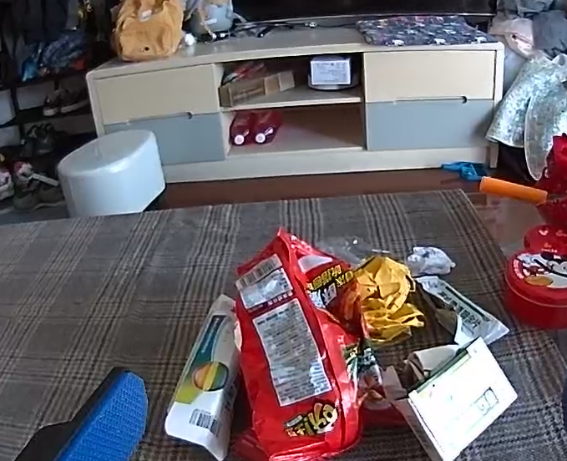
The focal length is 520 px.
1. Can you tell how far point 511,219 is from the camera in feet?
2.2 feet
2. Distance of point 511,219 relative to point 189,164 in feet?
4.6 feet
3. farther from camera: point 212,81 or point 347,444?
Point 212,81
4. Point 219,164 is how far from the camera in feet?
6.1 feet
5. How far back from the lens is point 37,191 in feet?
6.3 feet
